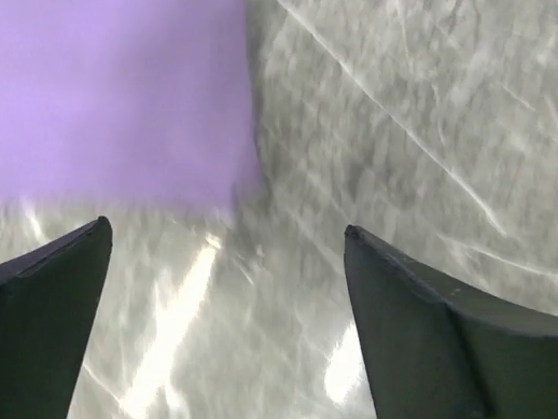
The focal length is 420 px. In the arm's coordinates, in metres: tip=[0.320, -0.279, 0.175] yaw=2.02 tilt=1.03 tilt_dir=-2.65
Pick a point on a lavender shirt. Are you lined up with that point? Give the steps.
Lavender shirt: at (106, 63)
Where the gripper would land, going straight down: (252, 240)
Offset right in the image ≈ -0.110 m
Offset up in the image ≈ 0.131 m
Image right, in the arm's axes = (cos(yaw), sin(yaw)) = (cos(2.02), sin(2.02)) = (-0.434, 0.901)
Image up, in the arm's axes = (-sin(yaw), cos(yaw)) = (-0.901, -0.434)
Move = offset right · image right + offset up · image up = -0.110 · (-0.434, 0.901) + 0.131 · (-0.901, -0.434) = (-0.070, -0.156) m
Goal = tip + move = (0.320, -0.279) + (-0.070, -0.156) = (0.250, -0.435) m
Length of the move = √((-0.070)² + (-0.156)²) = 0.171 m
Lined up (within 0.02 m)? 0.171 ≥ 0.02, so no
